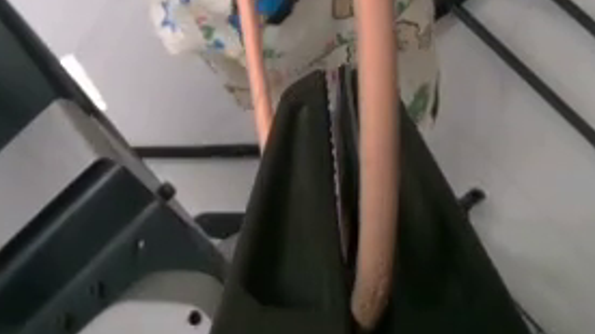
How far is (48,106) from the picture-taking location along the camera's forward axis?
40.9 centimetres

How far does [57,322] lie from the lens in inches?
15.39

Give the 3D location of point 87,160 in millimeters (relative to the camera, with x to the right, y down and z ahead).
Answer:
(-118, -4, 384)

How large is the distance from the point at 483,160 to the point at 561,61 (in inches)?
8.48

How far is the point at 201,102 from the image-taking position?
4.155ft

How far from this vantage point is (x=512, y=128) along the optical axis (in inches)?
44.77

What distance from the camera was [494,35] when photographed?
119.1cm

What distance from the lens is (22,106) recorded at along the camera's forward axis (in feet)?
1.356

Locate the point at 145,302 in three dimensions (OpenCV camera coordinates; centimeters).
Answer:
(-8.0, 7.0, 36.5)

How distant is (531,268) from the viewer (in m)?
1.069

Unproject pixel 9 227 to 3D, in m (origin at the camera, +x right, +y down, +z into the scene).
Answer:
(-0.162, 0.033, 0.387)

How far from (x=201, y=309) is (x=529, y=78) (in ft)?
3.046

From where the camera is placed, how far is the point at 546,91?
1.136 m

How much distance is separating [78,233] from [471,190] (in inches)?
32.41

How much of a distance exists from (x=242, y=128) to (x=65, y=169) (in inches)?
33.28

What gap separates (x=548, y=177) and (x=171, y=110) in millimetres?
656

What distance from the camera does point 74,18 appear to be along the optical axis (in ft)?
4.525
